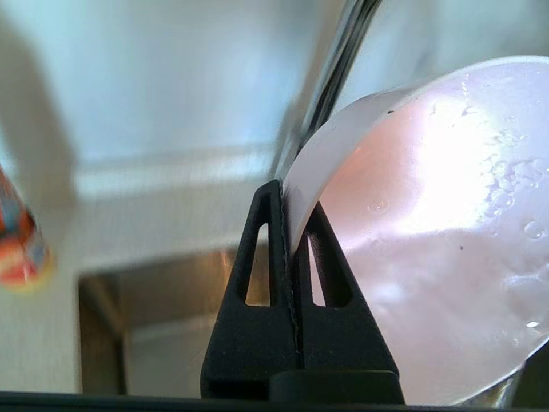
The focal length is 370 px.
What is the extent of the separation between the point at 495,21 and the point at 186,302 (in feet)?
1.644

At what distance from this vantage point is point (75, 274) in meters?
0.375

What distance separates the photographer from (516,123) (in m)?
0.148

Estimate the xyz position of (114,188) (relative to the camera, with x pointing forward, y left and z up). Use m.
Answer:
(0.428, 0.191, 0.021)

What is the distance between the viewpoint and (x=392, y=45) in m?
0.430

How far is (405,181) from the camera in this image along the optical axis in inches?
6.59

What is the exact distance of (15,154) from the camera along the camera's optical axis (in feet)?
1.171

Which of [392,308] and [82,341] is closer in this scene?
[392,308]

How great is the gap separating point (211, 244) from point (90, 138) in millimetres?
176

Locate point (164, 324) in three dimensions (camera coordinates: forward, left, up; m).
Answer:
(0.461, 0.141, -0.150)

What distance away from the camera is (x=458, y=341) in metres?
0.163

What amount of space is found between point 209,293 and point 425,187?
14.07 inches

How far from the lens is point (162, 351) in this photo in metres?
0.462

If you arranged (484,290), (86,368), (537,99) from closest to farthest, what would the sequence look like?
1. (537,99)
2. (484,290)
3. (86,368)

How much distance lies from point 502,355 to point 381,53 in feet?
1.200

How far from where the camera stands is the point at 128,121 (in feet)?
1.231

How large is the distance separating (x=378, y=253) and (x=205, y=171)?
0.321m

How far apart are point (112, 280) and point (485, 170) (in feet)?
1.188

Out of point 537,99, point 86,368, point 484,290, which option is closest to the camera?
point 537,99

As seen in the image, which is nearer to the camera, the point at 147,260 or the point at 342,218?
the point at 342,218

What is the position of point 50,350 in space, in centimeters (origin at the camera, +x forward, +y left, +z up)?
(32.7, 20.9, -13.5)

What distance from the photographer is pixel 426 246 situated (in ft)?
0.592
